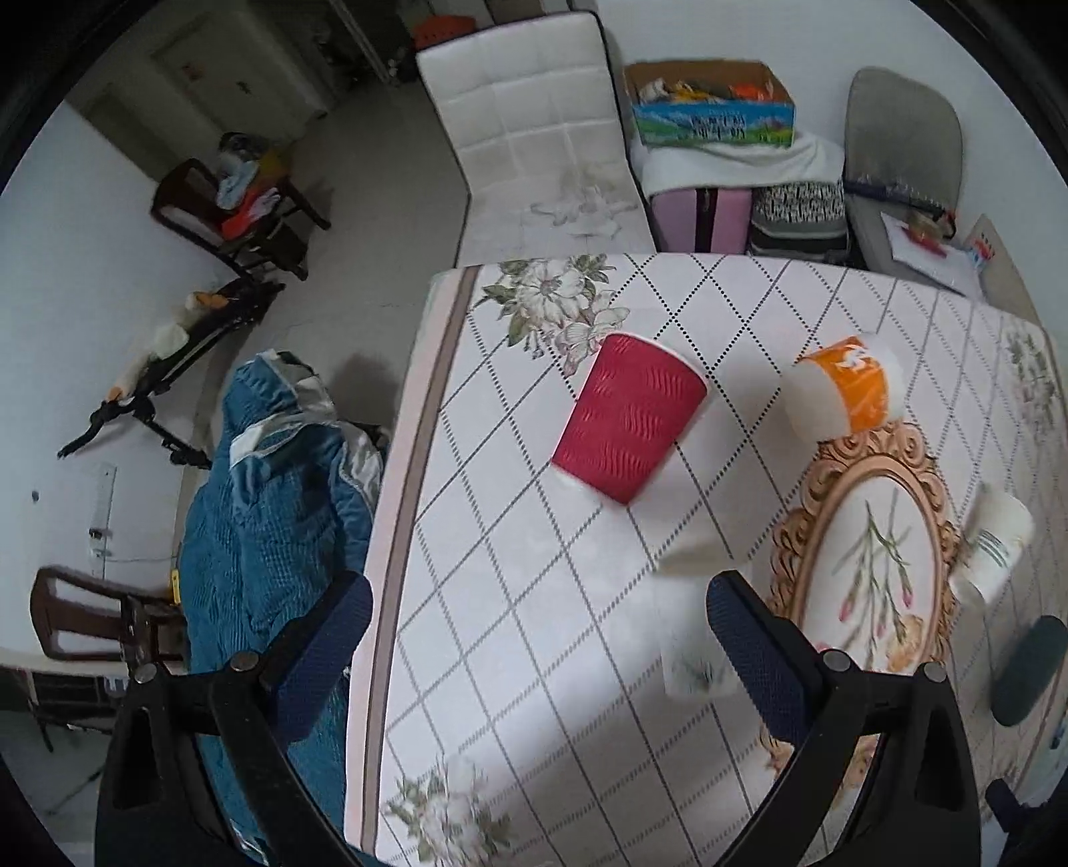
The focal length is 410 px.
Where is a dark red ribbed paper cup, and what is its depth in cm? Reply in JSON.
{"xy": [639, 399], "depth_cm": 26.1}
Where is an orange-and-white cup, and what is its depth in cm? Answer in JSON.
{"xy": [843, 389], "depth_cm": 22.2}
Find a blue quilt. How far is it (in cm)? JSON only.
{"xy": [280, 516], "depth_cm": 65.2}
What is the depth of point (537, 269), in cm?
39.2
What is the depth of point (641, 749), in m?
0.252
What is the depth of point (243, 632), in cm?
74.2
